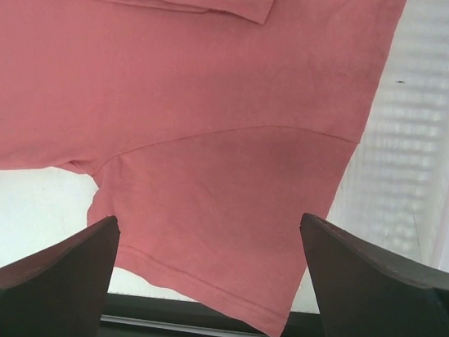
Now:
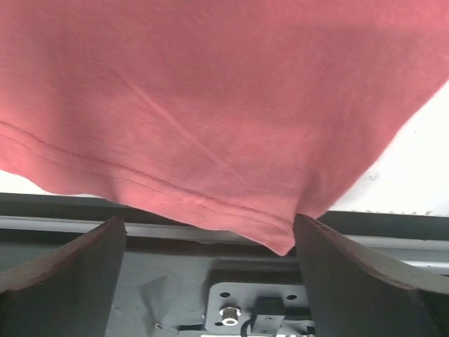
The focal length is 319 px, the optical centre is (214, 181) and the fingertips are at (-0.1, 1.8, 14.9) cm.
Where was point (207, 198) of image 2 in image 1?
[226, 292]
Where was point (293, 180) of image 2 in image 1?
[269, 281]
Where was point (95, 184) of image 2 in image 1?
[173, 282]
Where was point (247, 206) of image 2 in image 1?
[248, 299]
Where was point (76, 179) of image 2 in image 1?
[165, 278]
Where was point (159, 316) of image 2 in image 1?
out of view
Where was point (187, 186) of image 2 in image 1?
[216, 285]
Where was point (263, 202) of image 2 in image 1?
[257, 296]
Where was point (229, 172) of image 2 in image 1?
[235, 277]
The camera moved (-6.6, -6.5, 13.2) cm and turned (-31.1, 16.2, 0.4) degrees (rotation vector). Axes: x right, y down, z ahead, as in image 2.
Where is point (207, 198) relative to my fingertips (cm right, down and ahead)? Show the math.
Match in image 1: (226, 292)
Lens distortion: small
Without the rotation = (226, 292) rotated by (31.1, -16.2, -0.4) degrees = (133, 113)
Parallax in y = 113 - 198 = -85 px
Pixels from centre = 113 - 181 = -68 px
Depth = (focal length * move down - pixels from centre * move ahead) / parallax = (319 * (-6.5) - (-68) * 13.2) / (-85) = (-2073.5 - (-897.6)) / (-85) = -1175.9 / (-85) = 13.8 cm
Right of the camera = (x - centre x) * depth / focal length = (207 - 214) * 13.8 / 319 = -0.3 cm
Down from the camera = (y - centre y) * depth / focal length = (198 - 181) * 13.8 / 319 = 0.7 cm
From the fingertips = (right, down, depth) - fingertips = (-0.3, 0.7, 13.8) - (-0.1, 1.8, 14.9) = (-0.2, -1.1, -1.1) cm
If I closed now, would that point be between the fingertips? maybe
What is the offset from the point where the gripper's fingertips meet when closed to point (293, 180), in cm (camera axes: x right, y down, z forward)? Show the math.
Match in image 1: (269, 281)
Lens distortion: small
Without the rotation = (269, 281) rotated by (31.1, -16.2, -0.4) degrees = (176, 102)
Parallax in x = 176 - 293 = -117 px
Pixels from centre = 176 - 214 = -38 px
Depth = (focal length * move right - pixels from centre * move ahead) / parallax = (319 * (-6.6) - (-38) * 13.2) / (-117) = (-2105.4 - (-501.6)) / (-117) = -1603.8 / (-117) = 13.7 cm
Right of the camera = (x - centre x) * depth / focal length = (293 - 214) * 13.7 / 319 = 3.4 cm
Down from the camera = (y - centre y) * depth / focal length = (180 - 181) * 13.7 / 319 = 0.0 cm
From the fingertips = (right, down, depth) - fingertips = (3.4, 0.0, 13.7) - (-0.1, 1.8, 14.9) = (3.5, -1.8, -1.2) cm
If I closed now, would that point be between the fingertips? no
